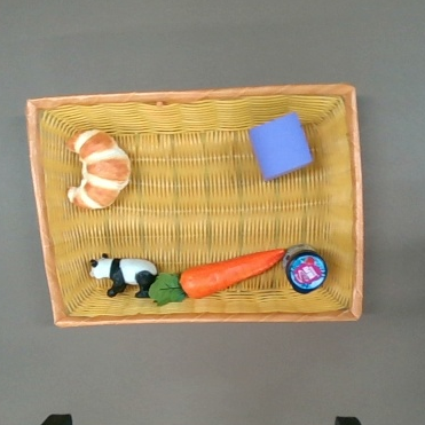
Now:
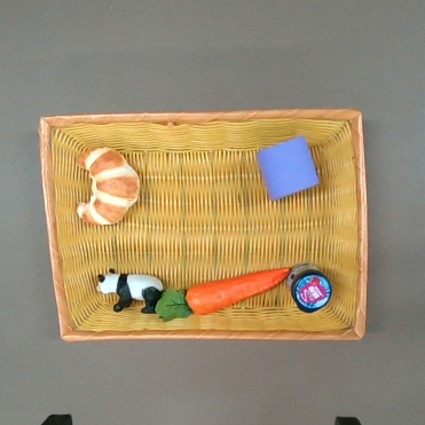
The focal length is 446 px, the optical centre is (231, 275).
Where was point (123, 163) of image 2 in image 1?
[112, 145]
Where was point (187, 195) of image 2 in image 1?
[179, 177]
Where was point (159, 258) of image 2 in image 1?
[153, 242]
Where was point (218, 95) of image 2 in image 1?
[208, 74]
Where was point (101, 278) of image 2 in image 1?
[94, 264]
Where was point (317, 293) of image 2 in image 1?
[312, 274]
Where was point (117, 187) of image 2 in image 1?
[107, 169]
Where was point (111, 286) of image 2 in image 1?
[104, 271]
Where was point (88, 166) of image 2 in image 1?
[78, 149]
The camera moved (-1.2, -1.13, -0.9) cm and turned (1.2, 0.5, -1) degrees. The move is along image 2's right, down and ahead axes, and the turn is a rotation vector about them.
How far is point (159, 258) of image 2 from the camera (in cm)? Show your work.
Same point in image 1: (153, 242)
Lens distortion: small
With the camera's turn undone = (153, 242) rotated by (-1.2, -0.5, 1) degrees = (150, 250)
Shift in x = 150 - 159 = -9 px, too small to triangulate
Estimated depth ≈ 62.0 cm
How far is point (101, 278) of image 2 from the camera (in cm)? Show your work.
Same point in image 1: (94, 264)
Lens distortion: small
With the camera's turn undone = (94, 264) rotated by (-1.2, -0.5, 1) degrees = (90, 271)
Shift in x = 90 - 101 = -11 px
Pixels from centre = 90 - 231 = -141 px
Depth = (focal length * move right - pixels from centre * move ahead) / shift = (446 * (-1.2) - (-141) * (-0.9)) / (-11) = (-535.2 - 126.9) / (-11) = -662.1 / (-11) = 60.2 cm
